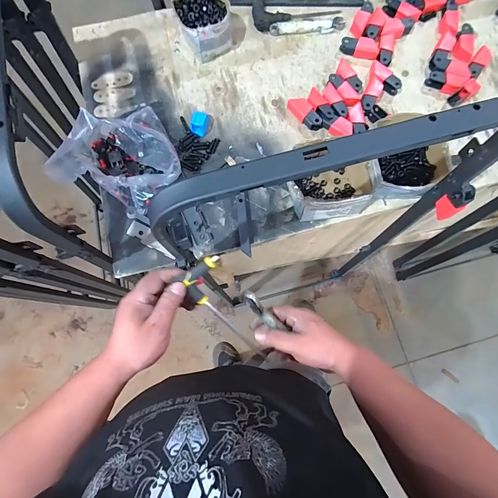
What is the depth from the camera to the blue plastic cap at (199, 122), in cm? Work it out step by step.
Opposite edges: (203, 112), (196, 135)
Real size across the line of sight: about 5.3 cm
Size in the image = sqrt((203 - 196)^2 + (135 - 112)^2) = 24 px
Focal length: about 310 px
Depth = focal length * real size / size in the image = 310 * 5.3 / 24 = 68.5 cm
